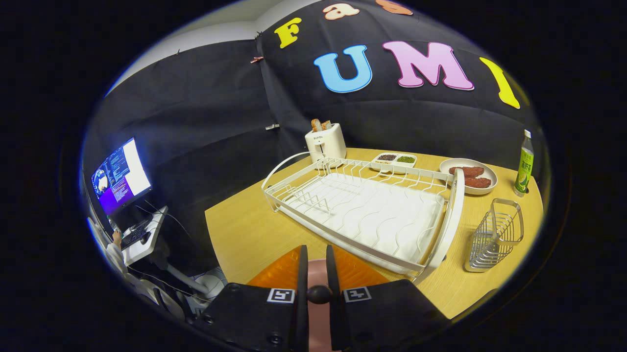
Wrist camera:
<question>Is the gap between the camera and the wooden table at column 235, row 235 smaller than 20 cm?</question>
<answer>no</answer>
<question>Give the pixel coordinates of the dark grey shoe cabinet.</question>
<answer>not in frame</answer>
